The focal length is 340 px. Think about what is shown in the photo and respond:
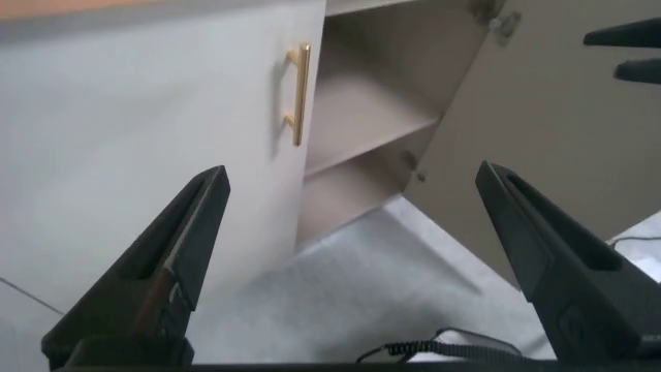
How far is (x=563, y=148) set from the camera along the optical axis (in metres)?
0.59

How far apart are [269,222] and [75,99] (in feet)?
1.29

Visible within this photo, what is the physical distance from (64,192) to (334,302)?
25.67 inches

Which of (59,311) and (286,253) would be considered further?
(286,253)

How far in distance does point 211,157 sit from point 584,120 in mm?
586

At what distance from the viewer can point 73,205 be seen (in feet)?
1.14

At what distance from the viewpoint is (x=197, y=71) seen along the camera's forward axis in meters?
0.32

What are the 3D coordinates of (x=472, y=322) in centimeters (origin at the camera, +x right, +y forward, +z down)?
(37.3, 87.4, 34.7)

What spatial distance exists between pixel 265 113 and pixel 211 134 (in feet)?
0.23

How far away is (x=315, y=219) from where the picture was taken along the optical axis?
897mm

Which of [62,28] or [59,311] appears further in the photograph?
[59,311]

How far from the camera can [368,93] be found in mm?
764

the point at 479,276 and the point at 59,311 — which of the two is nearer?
the point at 59,311

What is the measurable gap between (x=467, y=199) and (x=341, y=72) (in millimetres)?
419

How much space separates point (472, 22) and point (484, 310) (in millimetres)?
711

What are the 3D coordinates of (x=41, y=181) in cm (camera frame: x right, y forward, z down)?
(-26.7, 30.9, -0.8)

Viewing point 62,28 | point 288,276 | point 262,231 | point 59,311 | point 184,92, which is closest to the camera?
point 62,28

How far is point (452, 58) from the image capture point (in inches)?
26.92

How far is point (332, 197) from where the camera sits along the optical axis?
3.057 ft

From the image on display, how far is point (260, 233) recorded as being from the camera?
25.31 inches

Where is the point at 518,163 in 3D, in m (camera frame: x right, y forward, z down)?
(0.372, 0.659, -0.051)

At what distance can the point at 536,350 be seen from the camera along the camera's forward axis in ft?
2.80

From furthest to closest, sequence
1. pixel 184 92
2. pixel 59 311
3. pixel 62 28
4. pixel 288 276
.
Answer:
pixel 288 276 → pixel 59 311 → pixel 184 92 → pixel 62 28
